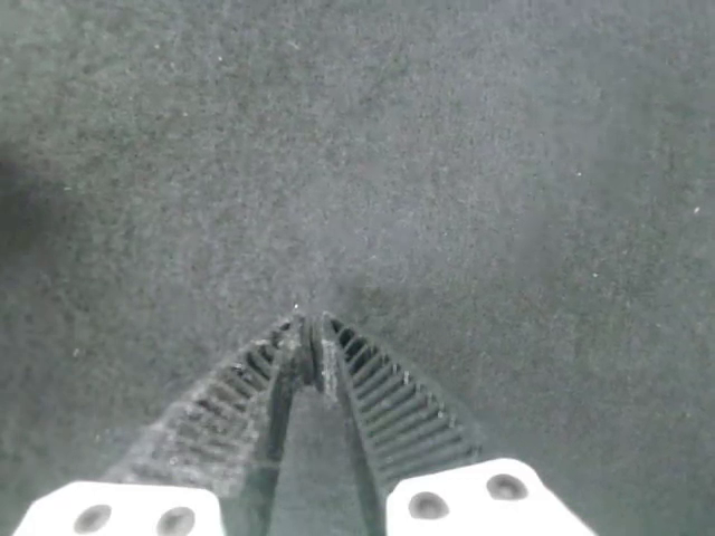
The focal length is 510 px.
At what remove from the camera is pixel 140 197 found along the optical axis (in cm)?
13.7

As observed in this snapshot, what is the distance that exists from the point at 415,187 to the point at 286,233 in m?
0.038

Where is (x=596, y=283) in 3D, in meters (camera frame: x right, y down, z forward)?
(0.069, 0.006, 0.143)

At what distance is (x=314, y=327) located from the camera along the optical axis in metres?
0.137

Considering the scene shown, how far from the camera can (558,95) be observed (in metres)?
0.143

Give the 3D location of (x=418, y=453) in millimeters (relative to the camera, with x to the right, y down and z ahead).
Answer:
(11, 33, 86)

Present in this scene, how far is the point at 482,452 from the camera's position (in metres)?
0.087

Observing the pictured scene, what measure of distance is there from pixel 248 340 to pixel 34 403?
0.059 metres

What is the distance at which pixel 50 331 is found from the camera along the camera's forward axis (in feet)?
0.446

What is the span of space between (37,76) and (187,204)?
2.07 inches

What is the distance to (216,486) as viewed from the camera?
7.9cm

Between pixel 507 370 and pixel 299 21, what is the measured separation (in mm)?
112

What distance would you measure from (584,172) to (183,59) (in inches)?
4.53

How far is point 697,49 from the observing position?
0.477 ft

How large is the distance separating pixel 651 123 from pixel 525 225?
0.046 m

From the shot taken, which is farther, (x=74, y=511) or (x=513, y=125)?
(x=513, y=125)

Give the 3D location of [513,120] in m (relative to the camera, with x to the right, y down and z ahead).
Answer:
(0.045, -0.039, 0.142)

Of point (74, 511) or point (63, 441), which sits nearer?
point (74, 511)

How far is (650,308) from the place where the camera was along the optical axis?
14.3 centimetres

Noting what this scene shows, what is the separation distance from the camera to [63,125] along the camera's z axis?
0.137 metres

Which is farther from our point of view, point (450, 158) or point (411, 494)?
point (450, 158)
